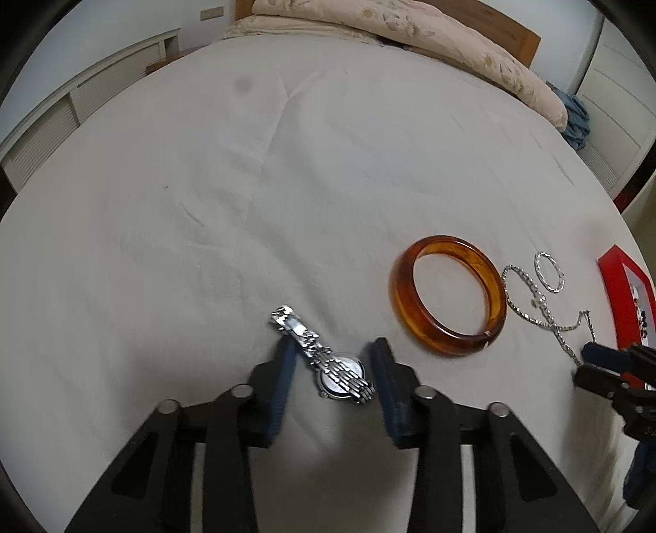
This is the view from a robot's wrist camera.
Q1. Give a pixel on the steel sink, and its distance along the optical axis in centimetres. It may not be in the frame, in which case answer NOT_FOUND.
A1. NOT_FOUND

